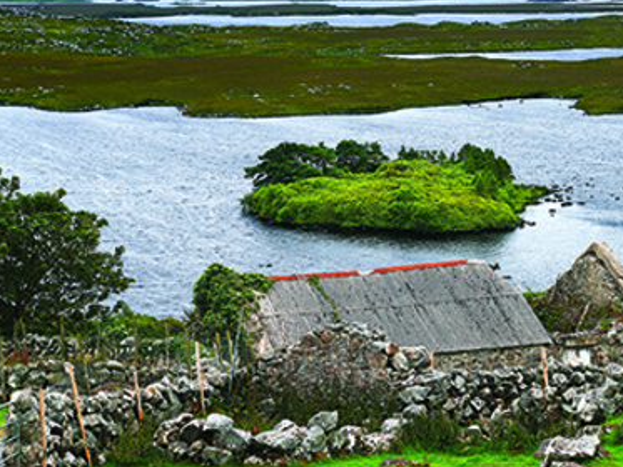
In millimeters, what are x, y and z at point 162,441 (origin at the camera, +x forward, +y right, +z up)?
(19455, -2874, -4030)

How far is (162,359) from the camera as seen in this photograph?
2662 cm

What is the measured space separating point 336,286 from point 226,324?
4694mm

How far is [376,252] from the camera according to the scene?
3079 inches

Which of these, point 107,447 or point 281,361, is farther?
point 281,361

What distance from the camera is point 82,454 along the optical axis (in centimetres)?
1864

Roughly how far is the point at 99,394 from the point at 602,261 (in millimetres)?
20285

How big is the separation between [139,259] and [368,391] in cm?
5454

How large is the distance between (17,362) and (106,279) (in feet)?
48.3

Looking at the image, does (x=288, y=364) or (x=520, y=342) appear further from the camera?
(x=520, y=342)

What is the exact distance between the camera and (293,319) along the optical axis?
33.9 metres

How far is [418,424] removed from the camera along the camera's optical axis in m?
20.4

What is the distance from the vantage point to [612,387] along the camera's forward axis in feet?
68.0

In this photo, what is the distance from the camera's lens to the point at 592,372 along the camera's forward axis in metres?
22.2

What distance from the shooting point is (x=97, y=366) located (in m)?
23.7

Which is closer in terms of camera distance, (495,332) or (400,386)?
(400,386)

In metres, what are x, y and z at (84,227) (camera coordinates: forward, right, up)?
(40.57, -9.03, 0.21)

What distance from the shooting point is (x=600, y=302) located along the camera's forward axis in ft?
114

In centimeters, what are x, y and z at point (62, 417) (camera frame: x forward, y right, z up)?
(1856, -456, -339)

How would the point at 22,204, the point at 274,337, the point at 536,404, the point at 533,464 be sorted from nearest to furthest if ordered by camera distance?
the point at 533,464
the point at 536,404
the point at 274,337
the point at 22,204

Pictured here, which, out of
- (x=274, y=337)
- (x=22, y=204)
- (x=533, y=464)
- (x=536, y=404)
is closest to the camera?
(x=533, y=464)

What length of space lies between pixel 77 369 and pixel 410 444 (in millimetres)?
8287

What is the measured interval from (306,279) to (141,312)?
1085 inches
